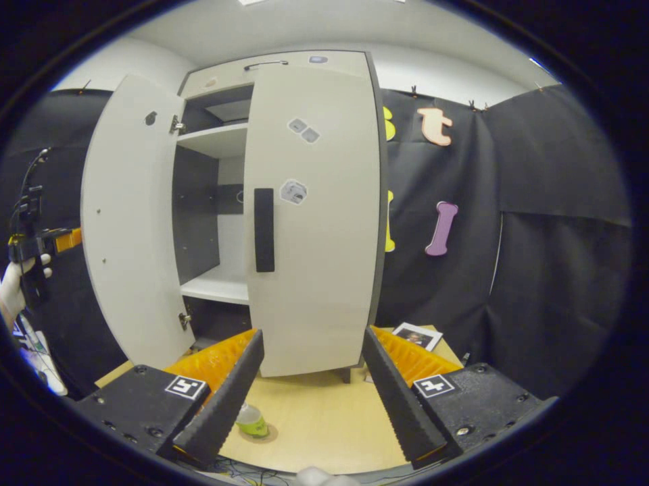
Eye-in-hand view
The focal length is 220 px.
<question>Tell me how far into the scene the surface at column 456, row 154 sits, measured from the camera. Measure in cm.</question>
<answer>84.3</answer>
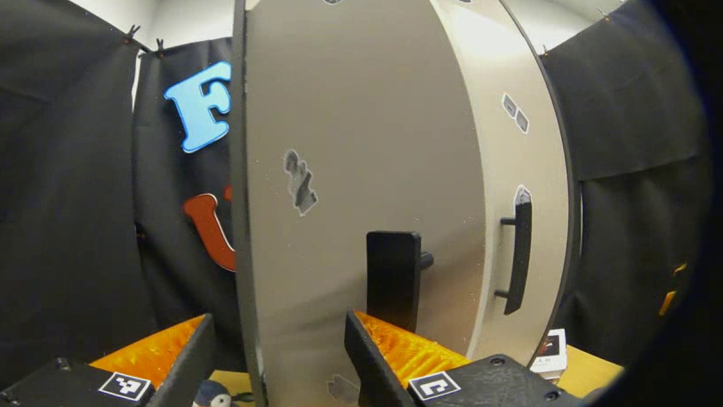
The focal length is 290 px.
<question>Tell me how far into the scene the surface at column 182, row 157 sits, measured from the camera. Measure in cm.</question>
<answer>76.6</answer>
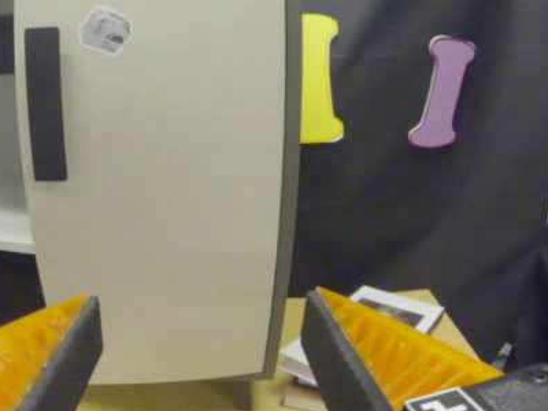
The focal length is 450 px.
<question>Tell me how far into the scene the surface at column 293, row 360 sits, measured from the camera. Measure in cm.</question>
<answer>63.1</answer>
